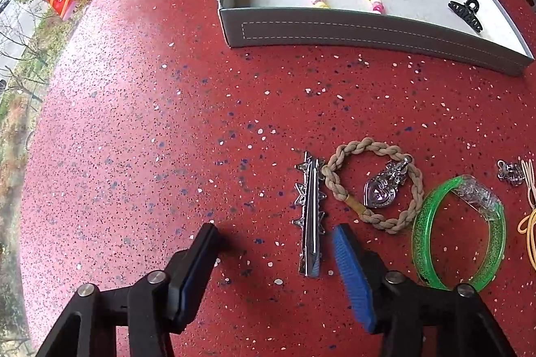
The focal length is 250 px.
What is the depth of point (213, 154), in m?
0.136
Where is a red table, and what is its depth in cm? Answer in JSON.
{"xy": [151, 113], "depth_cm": 14.3}
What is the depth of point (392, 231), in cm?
12.1
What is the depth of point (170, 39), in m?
0.161
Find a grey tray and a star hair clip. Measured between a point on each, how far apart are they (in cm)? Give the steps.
Grey tray: pixel (375, 30), depth: about 14.0 cm
Star hair clip: pixel (311, 215), depth: about 12.6 cm
Offset in the image plane: about 12.4 cm
Depth offset = 14.0 - 12.6 = 1.4 cm
Straight-line distance = sqrt(offset in the image plane^2 + depth offset^2) = sqrt(12.4^2 + 1.4^2) = 12.5 cm
